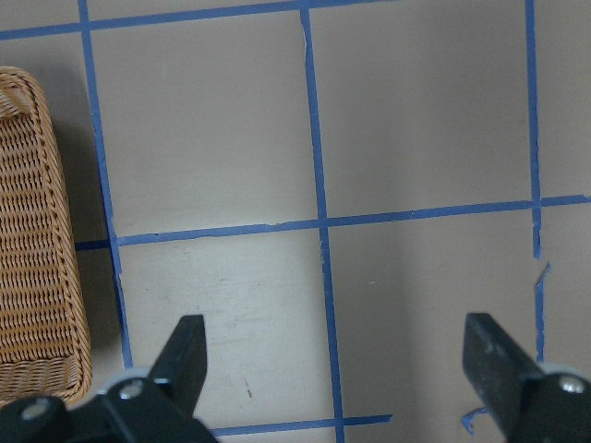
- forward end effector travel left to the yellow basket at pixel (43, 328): 28 cm
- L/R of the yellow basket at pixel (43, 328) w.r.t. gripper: left
